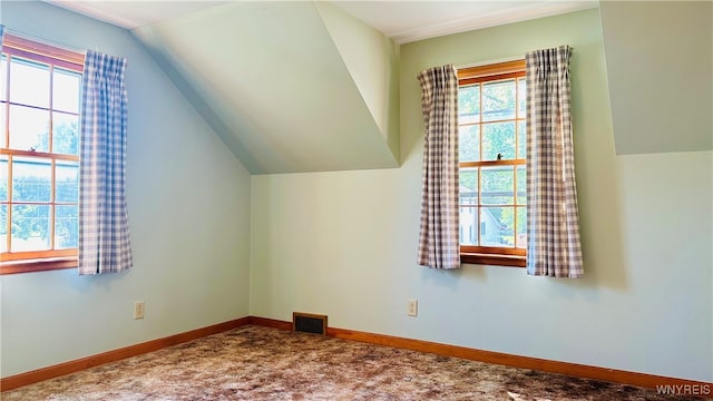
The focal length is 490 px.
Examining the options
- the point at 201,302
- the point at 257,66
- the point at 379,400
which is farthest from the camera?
the point at 201,302

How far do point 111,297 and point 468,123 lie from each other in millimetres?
2791

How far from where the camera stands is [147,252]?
142 inches

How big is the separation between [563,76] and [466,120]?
0.73 m

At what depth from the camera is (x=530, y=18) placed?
325 cm

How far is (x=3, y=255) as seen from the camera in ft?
9.39

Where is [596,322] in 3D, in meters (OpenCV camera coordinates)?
(1.51, 0.77, 3.06)

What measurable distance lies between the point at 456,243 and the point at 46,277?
2642 millimetres

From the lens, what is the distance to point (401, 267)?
3.77m

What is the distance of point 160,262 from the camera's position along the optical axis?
12.2 ft

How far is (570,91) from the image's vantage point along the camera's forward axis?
3.12 meters

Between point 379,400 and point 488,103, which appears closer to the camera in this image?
point 379,400

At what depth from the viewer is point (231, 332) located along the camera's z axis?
164 inches

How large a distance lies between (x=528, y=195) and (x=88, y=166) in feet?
9.31

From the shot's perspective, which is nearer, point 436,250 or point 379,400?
point 379,400

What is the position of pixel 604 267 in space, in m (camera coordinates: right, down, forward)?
(1.54, 0.42, 3.04)

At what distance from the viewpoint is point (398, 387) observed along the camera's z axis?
2.90 meters

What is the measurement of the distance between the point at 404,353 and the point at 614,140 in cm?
201

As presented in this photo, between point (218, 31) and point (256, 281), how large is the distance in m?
2.26

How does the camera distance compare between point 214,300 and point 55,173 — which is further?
point 214,300

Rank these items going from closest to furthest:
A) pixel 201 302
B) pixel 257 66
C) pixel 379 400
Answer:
pixel 379 400 < pixel 257 66 < pixel 201 302

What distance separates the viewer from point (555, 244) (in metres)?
3.03

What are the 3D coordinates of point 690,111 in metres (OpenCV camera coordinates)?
(1.85, -0.49, 2.71)
